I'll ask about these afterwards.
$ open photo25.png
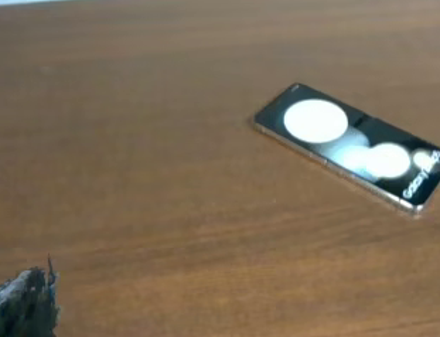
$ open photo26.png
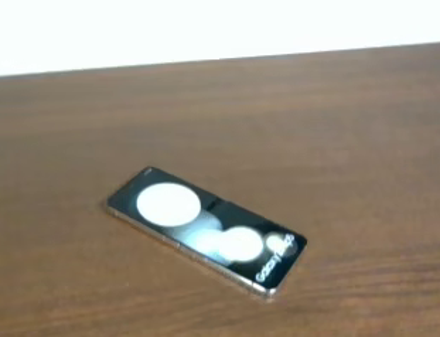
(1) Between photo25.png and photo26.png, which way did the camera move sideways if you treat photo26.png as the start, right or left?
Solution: left
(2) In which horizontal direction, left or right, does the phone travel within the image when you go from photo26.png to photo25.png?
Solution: right
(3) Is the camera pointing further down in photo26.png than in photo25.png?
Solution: no
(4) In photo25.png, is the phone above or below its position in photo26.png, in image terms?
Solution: above
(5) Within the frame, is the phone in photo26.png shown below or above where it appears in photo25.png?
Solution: below
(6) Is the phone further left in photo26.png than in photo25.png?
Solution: yes
